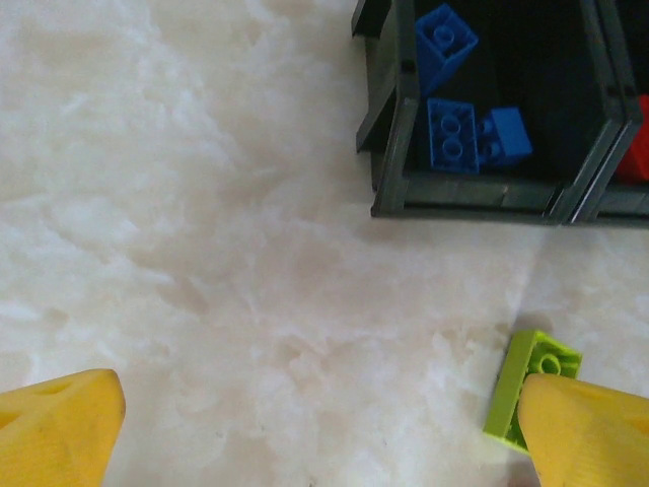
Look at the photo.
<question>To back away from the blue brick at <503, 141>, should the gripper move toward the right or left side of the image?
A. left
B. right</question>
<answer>A</answer>
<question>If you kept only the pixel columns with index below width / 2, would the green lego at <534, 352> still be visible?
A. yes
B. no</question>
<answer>B</answer>
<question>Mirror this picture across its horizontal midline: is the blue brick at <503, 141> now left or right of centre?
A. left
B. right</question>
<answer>B</answer>
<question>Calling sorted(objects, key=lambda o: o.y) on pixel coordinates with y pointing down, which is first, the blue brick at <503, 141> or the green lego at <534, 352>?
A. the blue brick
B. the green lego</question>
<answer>A</answer>
